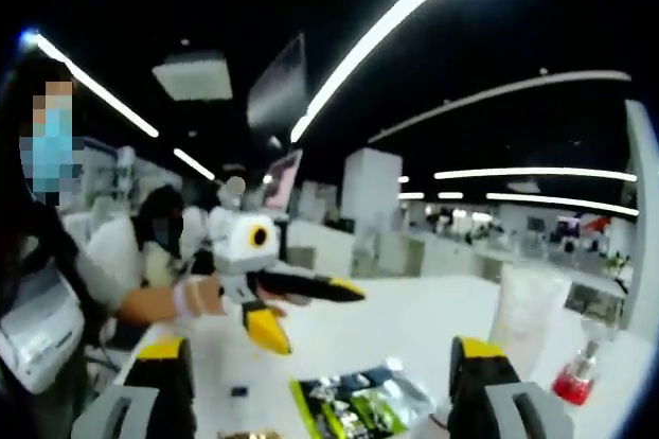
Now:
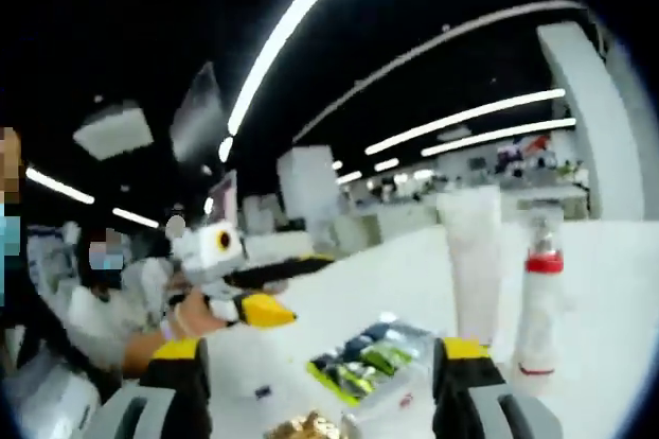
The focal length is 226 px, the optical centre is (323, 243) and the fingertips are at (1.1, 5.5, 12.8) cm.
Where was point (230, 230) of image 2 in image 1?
[269, 226]
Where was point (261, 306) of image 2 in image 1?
[263, 325]
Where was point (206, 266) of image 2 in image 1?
[232, 259]
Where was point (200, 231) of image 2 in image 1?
[238, 219]
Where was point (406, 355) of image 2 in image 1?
[394, 417]
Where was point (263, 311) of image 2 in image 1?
[264, 330]
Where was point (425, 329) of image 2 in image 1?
[426, 393]
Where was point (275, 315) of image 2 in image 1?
[273, 340]
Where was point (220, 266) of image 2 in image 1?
[248, 262]
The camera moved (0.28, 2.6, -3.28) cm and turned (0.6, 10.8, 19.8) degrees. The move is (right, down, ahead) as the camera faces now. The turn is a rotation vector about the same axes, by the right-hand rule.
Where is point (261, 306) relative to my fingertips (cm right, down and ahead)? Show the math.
Same point in image 1: (263, 325)
Lens distortion: small
With the camera's turn undone = (263, 325) rotated by (-0.6, -10.8, -19.8) degrees = (250, 357)
Disparity in y = 357 - 306 = 51 px
Pixels from centre = 357 - 243 = 114 px
Depth = (focal length * move down - pixels from centre * move ahead) / disparity = (226 * 2.6 - 114 * (-3.28)) / 51 = (587.6 - (-373.92)) / 51 = 961.52 / 51 = 18.9 cm
Right of the camera ~ -5.5 cm
Down from the camera ~ 5.6 cm
From the fingertips = (right, down, depth) - fingertips = (-5.5, 5.6, 18.9) - (1.1, 5.5, 12.8) = (-6.6, 0.1, 6.1) cm
Would the fingertips close on that exact spot? no
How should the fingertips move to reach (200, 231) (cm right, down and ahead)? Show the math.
Same point in image 1: (238, 219)
Lens distortion: too large to triangulate
Depth ~ 24.2 cm
Right of the camera ~ -14.7 cm
Down from the camera ~ -1.4 cm
From the fingertips = (right, down, depth) - fingertips = (-14.7, -1.4, 24.2) - (1.1, 5.5, 12.8) = (-15.8, -6.9, 11.4) cm
Would the fingertips close on that exact spot? no
